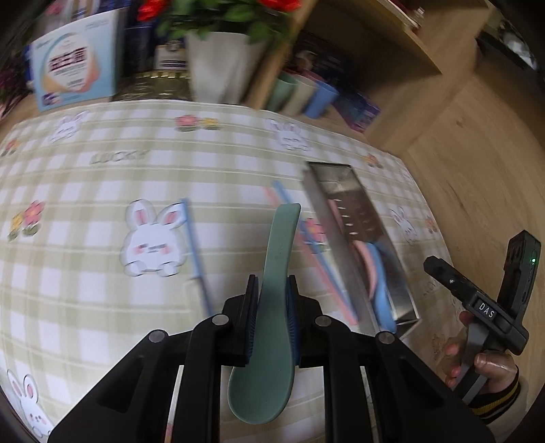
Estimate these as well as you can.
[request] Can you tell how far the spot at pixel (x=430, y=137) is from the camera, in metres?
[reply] 0.498 m.
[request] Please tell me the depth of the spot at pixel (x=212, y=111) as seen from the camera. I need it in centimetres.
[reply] 35.2 cm.
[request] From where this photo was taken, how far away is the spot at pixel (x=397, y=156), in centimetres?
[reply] 61.3 cm.
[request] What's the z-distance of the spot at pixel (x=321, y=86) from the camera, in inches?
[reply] 18.8 in.
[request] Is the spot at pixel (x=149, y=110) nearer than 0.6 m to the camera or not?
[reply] Yes.
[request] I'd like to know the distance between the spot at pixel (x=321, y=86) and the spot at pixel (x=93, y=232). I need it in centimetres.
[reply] 60.5 cm.
